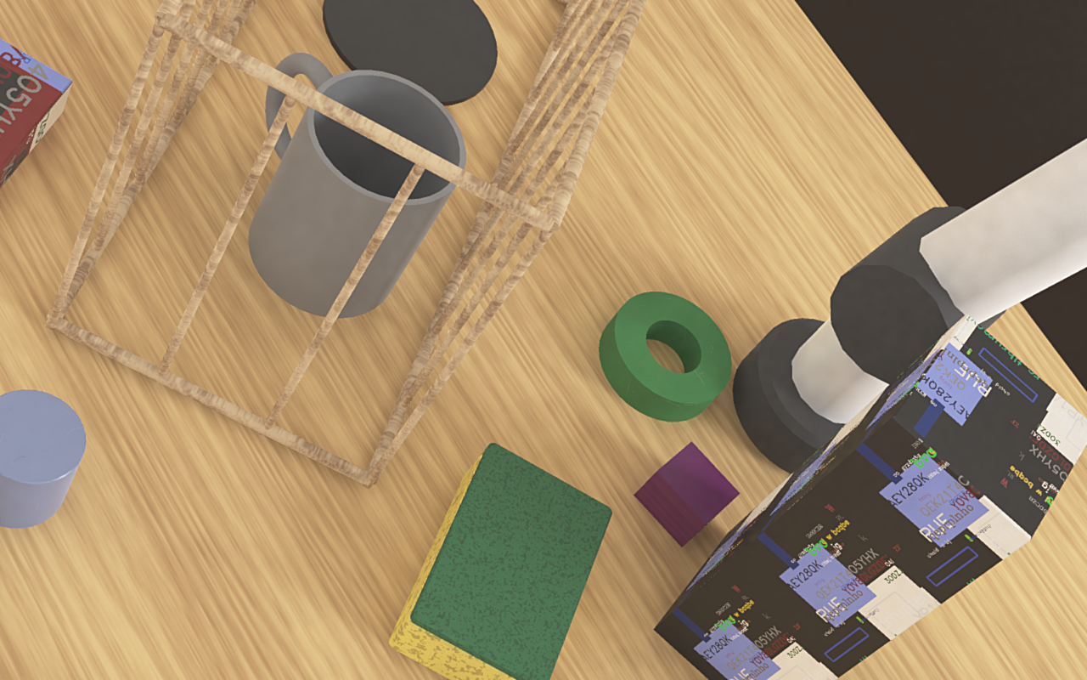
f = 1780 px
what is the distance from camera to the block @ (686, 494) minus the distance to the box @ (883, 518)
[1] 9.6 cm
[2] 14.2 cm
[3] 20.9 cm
[2] 14.2 cm
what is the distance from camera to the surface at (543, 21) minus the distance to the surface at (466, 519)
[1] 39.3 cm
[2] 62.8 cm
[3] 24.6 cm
[3] 24.6 cm
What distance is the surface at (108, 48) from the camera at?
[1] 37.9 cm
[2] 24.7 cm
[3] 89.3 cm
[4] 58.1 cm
[3] 89.3 cm
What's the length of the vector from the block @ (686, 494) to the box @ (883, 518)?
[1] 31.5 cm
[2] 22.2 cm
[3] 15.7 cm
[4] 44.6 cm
[3] 15.7 cm
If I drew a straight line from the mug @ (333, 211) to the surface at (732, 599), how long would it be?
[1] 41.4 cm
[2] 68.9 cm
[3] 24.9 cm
[3] 24.9 cm
